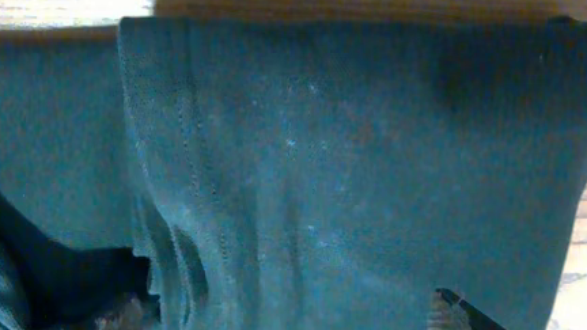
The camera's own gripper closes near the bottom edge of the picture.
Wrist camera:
Operator: In the wrist view, how should the gripper be shifted to sit in line with the dark cloth near 333,166? Report lengths in cm. Just the number. Count right and down as positive.
Robot: 1.7, -0.9
Operator: Distance from the jaw tips to the dark cloth near 333,166 along the approach axis? Report lengths in cm. Just the number.
Robot: 6.2
